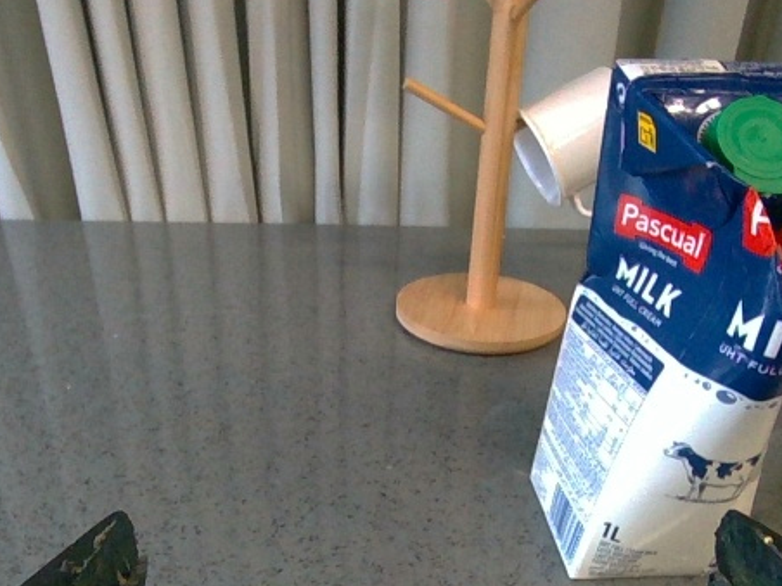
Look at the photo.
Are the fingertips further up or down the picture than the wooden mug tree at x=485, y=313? down
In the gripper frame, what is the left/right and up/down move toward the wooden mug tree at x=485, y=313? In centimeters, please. 9.0 centimetres right; 14.7 centimetres down
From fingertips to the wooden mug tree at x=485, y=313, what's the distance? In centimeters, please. roughly 42.7 centimetres
